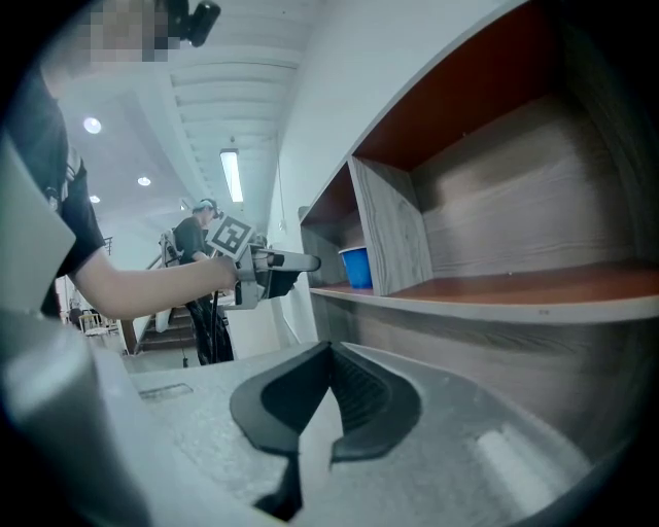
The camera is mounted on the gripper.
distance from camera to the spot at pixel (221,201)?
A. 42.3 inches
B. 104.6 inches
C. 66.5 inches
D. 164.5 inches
B. 104.6 inches
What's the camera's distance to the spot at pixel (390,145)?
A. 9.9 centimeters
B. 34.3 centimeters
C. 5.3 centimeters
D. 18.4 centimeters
D. 18.4 centimeters
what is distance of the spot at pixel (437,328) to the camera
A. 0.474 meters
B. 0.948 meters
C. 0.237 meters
C. 0.237 meters
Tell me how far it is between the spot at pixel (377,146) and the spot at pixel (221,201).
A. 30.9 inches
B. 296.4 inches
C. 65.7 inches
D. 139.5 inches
D. 139.5 inches
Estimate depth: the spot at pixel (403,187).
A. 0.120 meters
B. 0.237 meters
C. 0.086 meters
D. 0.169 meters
B. 0.237 meters
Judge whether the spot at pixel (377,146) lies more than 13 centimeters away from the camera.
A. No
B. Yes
B. Yes
